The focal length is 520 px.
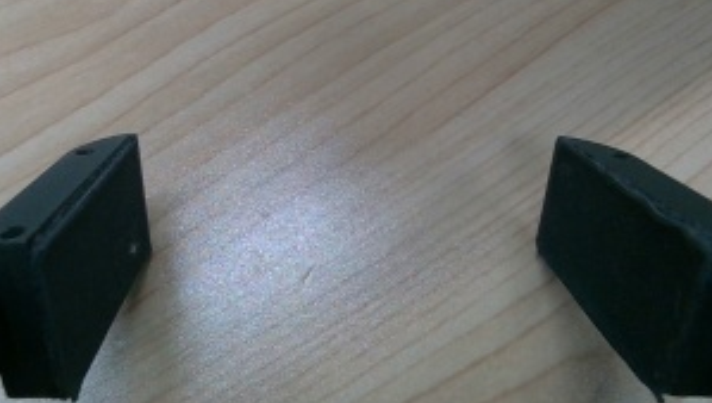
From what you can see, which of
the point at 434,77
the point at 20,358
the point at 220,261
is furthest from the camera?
the point at 434,77

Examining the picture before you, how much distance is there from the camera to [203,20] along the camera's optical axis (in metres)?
0.128

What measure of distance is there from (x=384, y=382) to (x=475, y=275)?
0.028 m

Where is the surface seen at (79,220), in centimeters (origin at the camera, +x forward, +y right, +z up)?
(7.1, -4.0, -0.3)

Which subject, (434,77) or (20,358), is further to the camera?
(434,77)

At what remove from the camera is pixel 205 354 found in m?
0.097

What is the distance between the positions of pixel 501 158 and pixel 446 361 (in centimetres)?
4.6

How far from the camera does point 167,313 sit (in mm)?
100

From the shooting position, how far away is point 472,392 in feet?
0.329

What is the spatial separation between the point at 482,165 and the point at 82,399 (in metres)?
0.094

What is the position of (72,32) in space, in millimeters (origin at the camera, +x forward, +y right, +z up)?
(124, -72, 43)

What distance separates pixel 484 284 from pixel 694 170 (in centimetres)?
5.7

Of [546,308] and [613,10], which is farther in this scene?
[613,10]

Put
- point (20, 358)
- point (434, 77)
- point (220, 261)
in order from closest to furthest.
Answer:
point (20, 358) → point (220, 261) → point (434, 77)

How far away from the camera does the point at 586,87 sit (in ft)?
0.420

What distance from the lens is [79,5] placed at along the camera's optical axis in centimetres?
12.7

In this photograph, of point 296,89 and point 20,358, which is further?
point 296,89

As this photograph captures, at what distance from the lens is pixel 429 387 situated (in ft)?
0.328

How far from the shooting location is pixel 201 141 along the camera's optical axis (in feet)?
0.378

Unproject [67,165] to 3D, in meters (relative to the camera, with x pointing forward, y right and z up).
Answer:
(0.080, -0.047, 0.006)

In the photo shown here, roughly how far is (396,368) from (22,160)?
0.093 metres

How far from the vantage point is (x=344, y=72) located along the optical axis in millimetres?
125
